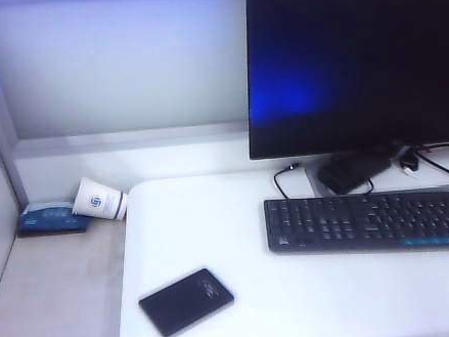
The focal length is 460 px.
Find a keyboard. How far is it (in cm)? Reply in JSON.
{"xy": [398, 220], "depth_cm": 79.4}
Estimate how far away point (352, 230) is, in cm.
77.7
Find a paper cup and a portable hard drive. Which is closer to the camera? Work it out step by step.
Paper cup: at (100, 199), depth ~ 89.2 cm
Portable hard drive: at (186, 302), depth ~ 67.5 cm
Comparison: 67.5 < 89.2
Closer to the camera: portable hard drive
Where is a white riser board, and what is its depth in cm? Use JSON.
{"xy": [327, 317], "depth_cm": 66.2}
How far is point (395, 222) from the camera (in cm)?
78.9
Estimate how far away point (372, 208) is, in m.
0.821
